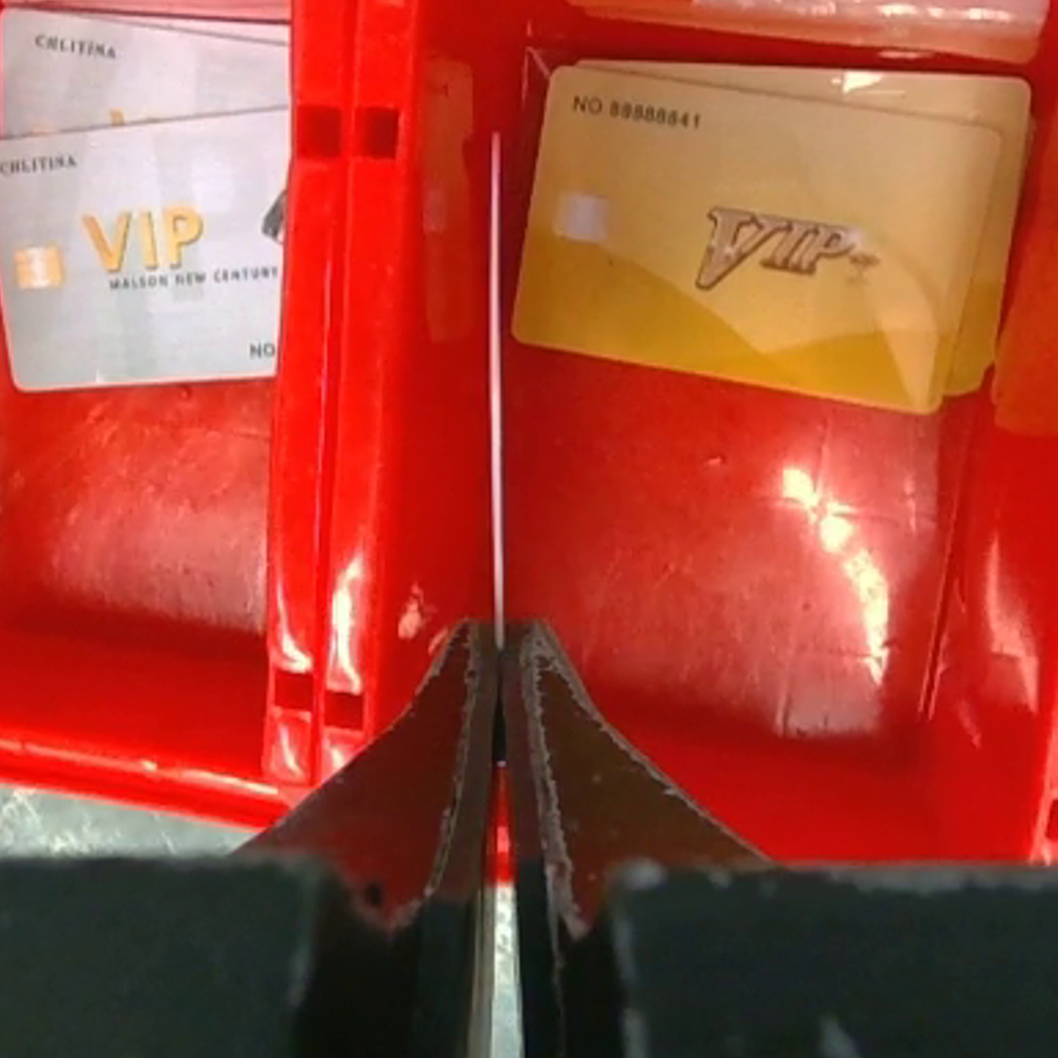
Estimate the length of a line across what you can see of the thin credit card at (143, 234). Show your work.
Actual span ~ 5.4 cm
Endpoints: (133, 127), (157, 381)
Span in pixels = sqrt((157 - 133)**2 + (381 - 127)**2) = 255 px
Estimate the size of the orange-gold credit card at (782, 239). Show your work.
Actual span ~ 8.4 cm
Endpoints: (534, 198), (973, 271)
Span in pixels = sqrt((973 - 534)**2 + (271 - 198)**2) = 445 px
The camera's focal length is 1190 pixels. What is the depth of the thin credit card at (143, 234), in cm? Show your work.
Depth = focal length * actual span / span in pixels = 1190 * 5.4 / 255 = 25.2 cm
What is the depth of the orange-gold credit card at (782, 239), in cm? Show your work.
Depth = focal length * actual span / span in pixels = 1190 * 8.4 / 445 = 22.5 cm
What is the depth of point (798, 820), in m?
0.235
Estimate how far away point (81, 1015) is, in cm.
3.1
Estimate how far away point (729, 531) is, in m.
0.249
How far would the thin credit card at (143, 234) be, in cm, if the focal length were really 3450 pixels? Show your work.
Depth = focal length * actual span / span in pixels = 3450 * 5.4 / 255 = 73.1 cm
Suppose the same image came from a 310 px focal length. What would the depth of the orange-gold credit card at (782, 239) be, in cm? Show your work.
Depth = focal length * actual span / span in pixels = 310 * 8.4 / 445 = 5.9 cm
